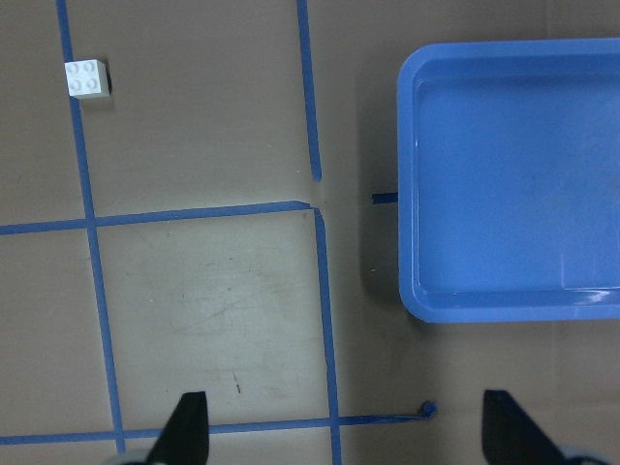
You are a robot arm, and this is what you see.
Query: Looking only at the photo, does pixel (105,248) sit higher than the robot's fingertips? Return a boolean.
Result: True.
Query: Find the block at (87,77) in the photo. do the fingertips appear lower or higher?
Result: In the photo, the fingertips appear lower than the block at (87,77).
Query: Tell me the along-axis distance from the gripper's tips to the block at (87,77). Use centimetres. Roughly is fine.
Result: Roughly 30 centimetres.
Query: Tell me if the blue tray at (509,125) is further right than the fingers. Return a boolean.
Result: True
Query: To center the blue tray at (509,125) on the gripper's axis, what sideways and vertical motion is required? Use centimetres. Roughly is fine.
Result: It's 18 centimetres right and 13 centimetres up.
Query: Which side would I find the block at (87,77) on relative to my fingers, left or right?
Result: From what I can see, left.
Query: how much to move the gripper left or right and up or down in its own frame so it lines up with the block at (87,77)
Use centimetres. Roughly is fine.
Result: You'd move 23 centimetres left and 18 centimetres up.
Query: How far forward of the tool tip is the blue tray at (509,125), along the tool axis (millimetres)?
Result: 313 millimetres ahead.
